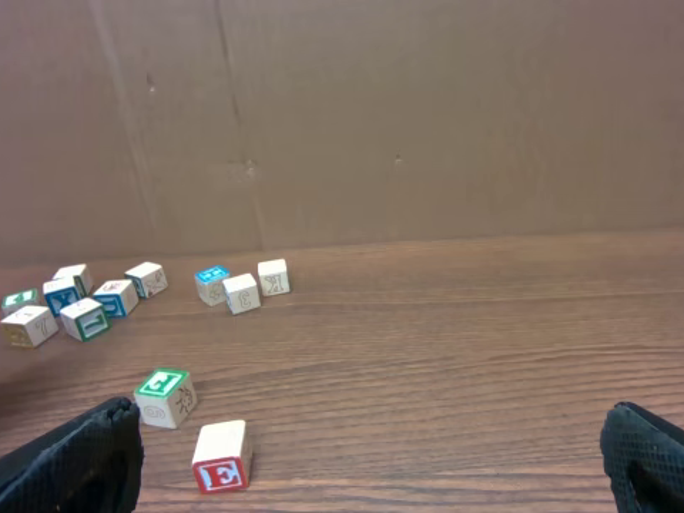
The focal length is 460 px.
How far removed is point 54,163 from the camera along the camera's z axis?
0.631 metres

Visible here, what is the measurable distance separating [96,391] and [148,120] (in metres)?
0.336

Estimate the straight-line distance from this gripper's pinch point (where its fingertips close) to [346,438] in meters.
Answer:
0.256

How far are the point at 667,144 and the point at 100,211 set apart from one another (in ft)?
2.446

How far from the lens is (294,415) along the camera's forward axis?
1.178 ft

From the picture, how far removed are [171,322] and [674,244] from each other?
60.1 centimetres

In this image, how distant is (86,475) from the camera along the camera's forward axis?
0.081m

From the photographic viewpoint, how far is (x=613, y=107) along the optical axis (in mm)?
529

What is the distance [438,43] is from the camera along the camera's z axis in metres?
0.519

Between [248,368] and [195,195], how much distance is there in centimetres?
29.8

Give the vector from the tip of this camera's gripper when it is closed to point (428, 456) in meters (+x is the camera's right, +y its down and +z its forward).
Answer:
(0.051, 0.101, 0.214)

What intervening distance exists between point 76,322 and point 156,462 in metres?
0.207

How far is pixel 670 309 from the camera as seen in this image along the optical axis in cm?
42.1

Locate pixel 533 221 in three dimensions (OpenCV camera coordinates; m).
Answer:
(0.258, -0.047, 0.599)

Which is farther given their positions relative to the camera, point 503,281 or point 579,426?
point 503,281

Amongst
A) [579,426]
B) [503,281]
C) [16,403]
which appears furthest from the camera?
[503,281]

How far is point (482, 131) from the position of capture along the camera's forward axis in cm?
55.6

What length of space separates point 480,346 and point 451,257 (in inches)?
7.24

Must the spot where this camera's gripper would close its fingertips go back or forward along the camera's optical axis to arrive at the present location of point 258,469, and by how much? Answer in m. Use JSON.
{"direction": "forward", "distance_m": 0.224}

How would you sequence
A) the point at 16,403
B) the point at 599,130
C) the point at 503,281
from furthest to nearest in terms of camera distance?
the point at 599,130
the point at 503,281
the point at 16,403

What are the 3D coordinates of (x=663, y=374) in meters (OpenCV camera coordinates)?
(0.258, 0.094, 0.347)

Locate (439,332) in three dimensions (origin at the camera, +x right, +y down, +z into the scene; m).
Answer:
(0.093, 0.072, 0.431)

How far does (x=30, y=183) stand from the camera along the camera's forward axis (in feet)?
2.126

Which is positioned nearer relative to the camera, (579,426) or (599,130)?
(579,426)

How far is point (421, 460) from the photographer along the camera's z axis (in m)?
0.306

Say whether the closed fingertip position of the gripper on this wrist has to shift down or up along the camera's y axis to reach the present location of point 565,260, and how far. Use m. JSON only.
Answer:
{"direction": "up", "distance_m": 0.030}

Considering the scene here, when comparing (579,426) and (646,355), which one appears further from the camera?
(646,355)
